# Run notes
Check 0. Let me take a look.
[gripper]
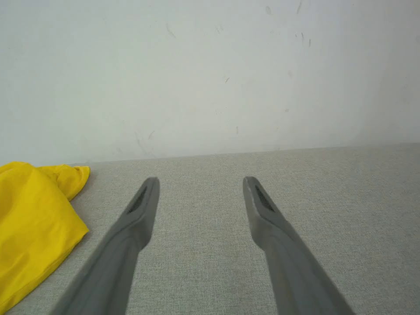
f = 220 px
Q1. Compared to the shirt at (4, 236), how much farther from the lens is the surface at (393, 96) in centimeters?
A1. ~29.3 centimeters.

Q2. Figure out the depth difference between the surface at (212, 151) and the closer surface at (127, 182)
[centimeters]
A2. ~23.0 centimeters.

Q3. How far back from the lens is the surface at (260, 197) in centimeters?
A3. ~9.0 centimeters.

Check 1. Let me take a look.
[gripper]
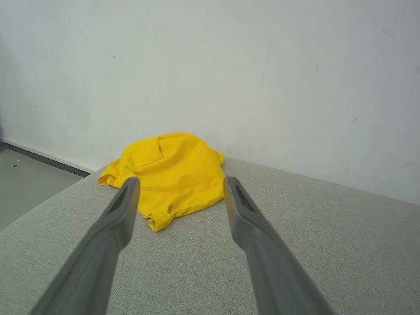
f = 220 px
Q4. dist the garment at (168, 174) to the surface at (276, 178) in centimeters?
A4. ~22.4 centimeters.

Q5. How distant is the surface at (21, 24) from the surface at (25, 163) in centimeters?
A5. ~73.8 centimeters.

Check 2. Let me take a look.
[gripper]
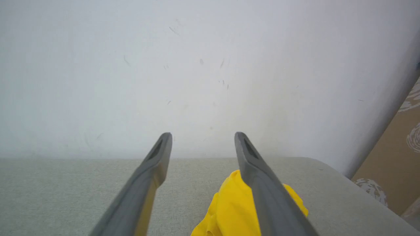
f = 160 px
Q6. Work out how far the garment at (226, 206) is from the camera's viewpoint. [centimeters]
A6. ~22.6 centimeters.

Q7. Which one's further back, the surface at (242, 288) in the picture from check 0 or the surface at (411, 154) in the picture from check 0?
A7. The surface at (411, 154) in the picture from check 0.

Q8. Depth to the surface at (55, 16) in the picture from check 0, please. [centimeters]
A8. ~40.8 centimeters.

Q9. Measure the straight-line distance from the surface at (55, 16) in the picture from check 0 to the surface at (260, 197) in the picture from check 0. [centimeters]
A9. ~54.5 centimeters.

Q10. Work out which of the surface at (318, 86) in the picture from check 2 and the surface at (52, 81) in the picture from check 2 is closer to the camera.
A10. The surface at (52, 81) in the picture from check 2.

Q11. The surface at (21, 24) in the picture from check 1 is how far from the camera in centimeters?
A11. ~79.7 centimeters.

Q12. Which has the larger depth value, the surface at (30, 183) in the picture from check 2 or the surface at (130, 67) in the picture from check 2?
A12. The surface at (130, 67) in the picture from check 2.

